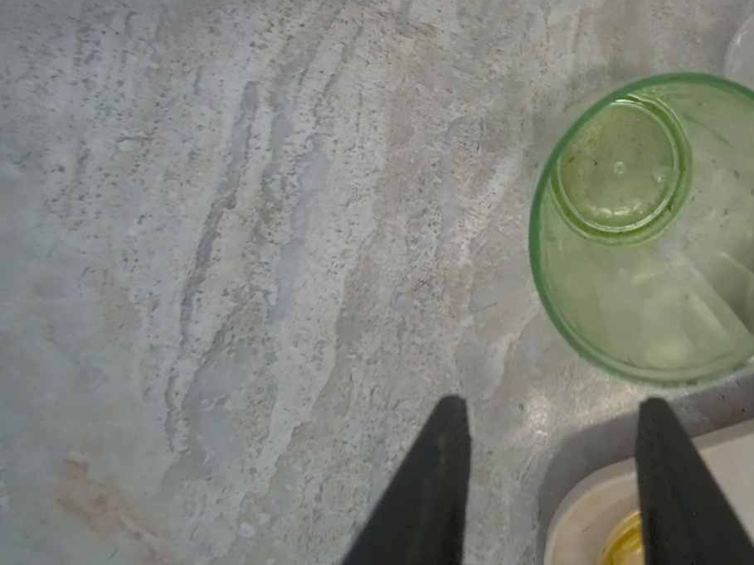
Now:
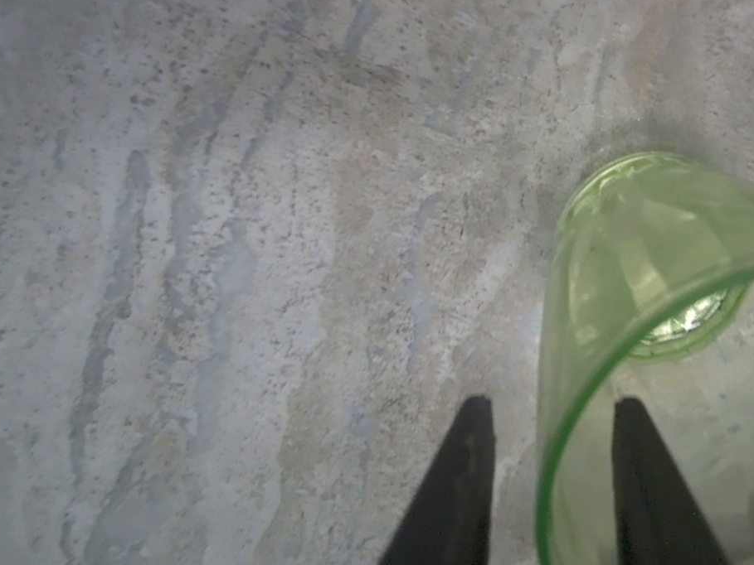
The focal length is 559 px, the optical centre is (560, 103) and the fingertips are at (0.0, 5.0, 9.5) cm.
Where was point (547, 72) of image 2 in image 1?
[539, 29]
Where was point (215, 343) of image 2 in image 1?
[294, 230]
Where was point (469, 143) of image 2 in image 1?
[484, 80]
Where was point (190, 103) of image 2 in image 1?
[290, 47]
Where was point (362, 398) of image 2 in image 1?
[401, 278]
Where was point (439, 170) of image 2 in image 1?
[462, 100]
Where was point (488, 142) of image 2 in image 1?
[497, 79]
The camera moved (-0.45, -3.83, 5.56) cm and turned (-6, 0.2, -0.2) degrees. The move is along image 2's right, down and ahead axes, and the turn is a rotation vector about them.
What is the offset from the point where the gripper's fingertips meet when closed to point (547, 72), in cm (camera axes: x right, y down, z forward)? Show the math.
Same point in image 1: (539, 29)
Lens distortion: small
With the camera's turn undone = (539, 29) rotated by (6, -0.2, 0.2) degrees = (537, -32)
Parallax in y = -32 − 72 = -104 px
Pixels from centre = -32 − 103 = -135 px
Depth = (focal length × move down − pixels from centre × move ahead) ÷ parallax = (559 × (-3.83) − (-135) × 5.56) ÷ (-104) = (-2140.97 − (-750.6)) ÷ (-104) = -1390.37 ÷ (-104) = 13.4 cm
Right of the camera = (x − centre x) × depth ÷ focal length = (547 − 560) × 13.4 ÷ 559 = -0.3 cm
Down from the camera = (y − centre y) × depth ÷ focal length = (72 − 103) × 13.4 ÷ 559 = -0.7 cm
Offset = (right, down, depth) − fingertips = (-0.3, -0.7, 13.4) − (0.0, 5.0, 9.5) = (-0.3, -5.7, 3.9) cm
Between the fingers? no
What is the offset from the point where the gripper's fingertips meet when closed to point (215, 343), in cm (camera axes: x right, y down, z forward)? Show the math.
Same point in image 1: (294, 230)
Lens distortion: small
With the camera's turn undone = (294, 230) rotated by (6, -0.2, 0.2) degrees = (296, 169)
Parallax in y = 169 − 343 = -174 px
Pixels from centre = 169 − 103 = 66 px
Depth = (focal length × move down − pixels from centre × move ahead) ÷ parallax = (559 × (-3.83) − 66 × 5.56) ÷ (-174) = (-2140.97 − 366.96) ÷ (-174) = -2507.93 ÷ (-174) = 14.4 cm
Right of the camera ≈ -8.9 cm
Down from the camera ≈ 5.8 cm
Offset = (right, down, depth) − fingertips = (-8.9, 5.8, 14.4) − (0.0, 5.0, 9.5) = (-8.9, 0.8, 4.9) cm
Between the fingers? no
